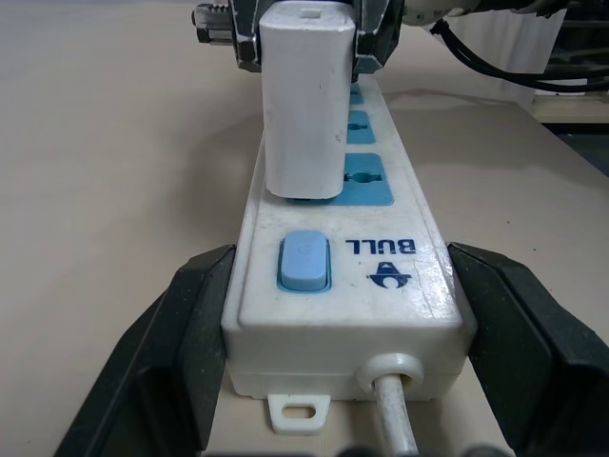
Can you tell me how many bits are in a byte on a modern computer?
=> Eight bits
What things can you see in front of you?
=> I can see a power strip with its cord, a boxy plug-in adapter, gripper fingers, another gripper and some black cables on a table.
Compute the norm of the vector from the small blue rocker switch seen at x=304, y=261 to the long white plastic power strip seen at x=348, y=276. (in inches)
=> 0.4in
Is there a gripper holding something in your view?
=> Yes, there is.
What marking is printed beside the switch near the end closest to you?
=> It has the word BULL and a small logo printed in dark blue, appearing upside down.
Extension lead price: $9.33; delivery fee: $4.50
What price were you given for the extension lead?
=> $9.33
